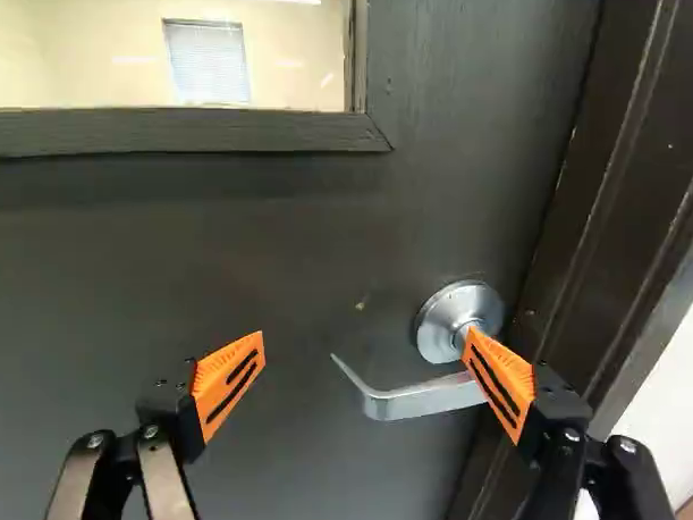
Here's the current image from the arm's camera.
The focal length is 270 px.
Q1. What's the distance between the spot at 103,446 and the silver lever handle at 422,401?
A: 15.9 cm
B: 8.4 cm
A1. A

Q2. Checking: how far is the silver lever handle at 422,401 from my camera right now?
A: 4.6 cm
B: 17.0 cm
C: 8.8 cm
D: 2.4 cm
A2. B

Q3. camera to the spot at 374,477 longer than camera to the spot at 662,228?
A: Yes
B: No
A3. A

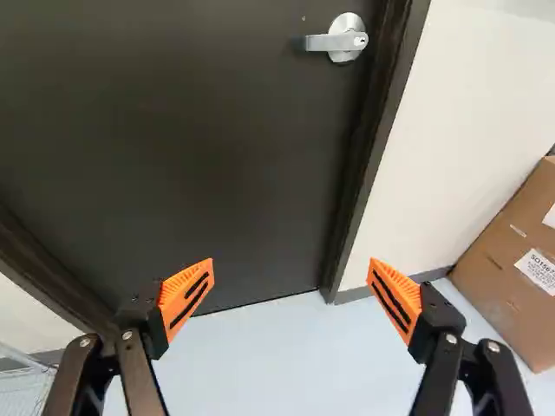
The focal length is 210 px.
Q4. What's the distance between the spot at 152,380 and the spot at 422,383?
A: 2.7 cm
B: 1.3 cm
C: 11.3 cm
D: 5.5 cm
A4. C

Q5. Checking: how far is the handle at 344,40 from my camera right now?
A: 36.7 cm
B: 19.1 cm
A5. A

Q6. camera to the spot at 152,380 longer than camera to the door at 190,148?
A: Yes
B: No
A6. B

